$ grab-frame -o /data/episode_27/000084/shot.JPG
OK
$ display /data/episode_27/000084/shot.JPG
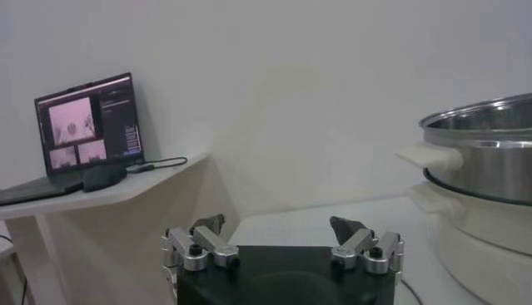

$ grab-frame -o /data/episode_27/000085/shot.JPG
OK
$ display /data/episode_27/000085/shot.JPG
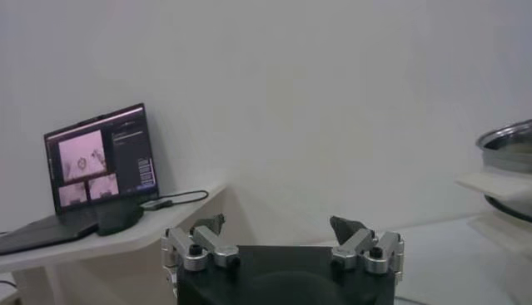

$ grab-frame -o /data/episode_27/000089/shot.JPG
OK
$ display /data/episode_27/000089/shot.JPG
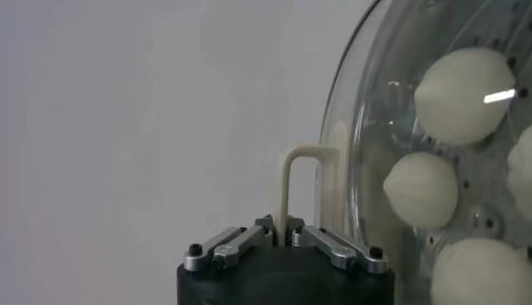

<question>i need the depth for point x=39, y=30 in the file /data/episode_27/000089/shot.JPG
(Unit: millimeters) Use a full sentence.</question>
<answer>In camera coordinates, point x=39, y=30 in the file /data/episode_27/000089/shot.JPG has a depth of 463mm.</answer>
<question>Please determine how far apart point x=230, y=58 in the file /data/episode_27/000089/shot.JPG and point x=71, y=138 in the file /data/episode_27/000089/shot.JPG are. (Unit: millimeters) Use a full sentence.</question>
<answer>The straight-line distance between point x=230, y=58 in the file /data/episode_27/000089/shot.JPG and point x=71, y=138 in the file /data/episode_27/000089/shot.JPG is 307mm.</answer>
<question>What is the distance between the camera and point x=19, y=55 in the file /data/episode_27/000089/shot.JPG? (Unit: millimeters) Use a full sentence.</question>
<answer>Point x=19, y=55 in the file /data/episode_27/000089/shot.JPG has a depth from the camera of 462mm.</answer>
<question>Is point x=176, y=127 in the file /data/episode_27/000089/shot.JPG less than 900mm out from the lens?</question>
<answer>Yes.</answer>
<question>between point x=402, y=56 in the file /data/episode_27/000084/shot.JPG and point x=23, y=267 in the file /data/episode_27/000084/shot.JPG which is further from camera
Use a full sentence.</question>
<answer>From the camera's viewpoint, the farther of point x=402, y=56 in the file /data/episode_27/000084/shot.JPG and point x=23, y=267 in the file /data/episode_27/000084/shot.JPG is point x=23, y=267 in the file /data/episode_27/000084/shot.JPG.</answer>
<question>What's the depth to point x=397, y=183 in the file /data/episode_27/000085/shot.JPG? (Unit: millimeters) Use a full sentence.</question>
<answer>Point x=397, y=183 in the file /data/episode_27/000085/shot.JPG sits 635mm from the camera.</answer>
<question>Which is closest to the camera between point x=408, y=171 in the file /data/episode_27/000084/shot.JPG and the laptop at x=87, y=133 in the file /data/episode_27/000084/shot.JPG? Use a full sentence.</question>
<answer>Measured from the camera, the closer of point x=408, y=171 in the file /data/episode_27/000084/shot.JPG and the laptop at x=87, y=133 in the file /data/episode_27/000084/shot.JPG is point x=408, y=171 in the file /data/episode_27/000084/shot.JPG.</answer>
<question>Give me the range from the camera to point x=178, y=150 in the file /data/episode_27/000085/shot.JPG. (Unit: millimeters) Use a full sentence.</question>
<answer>The image puts point x=178, y=150 in the file /data/episode_27/000085/shot.JPG at a depth of 753mm.</answer>
